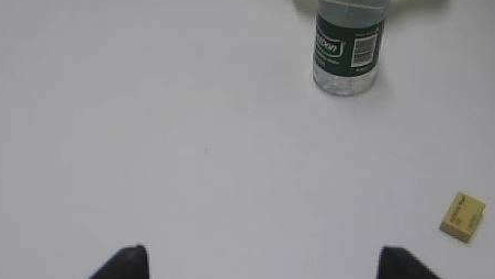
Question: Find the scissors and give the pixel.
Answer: Not visible.

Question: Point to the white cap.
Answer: No white cap in this image.

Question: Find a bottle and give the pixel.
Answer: (349, 33)

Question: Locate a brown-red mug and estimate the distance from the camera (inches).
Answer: Brown-red mug not found.

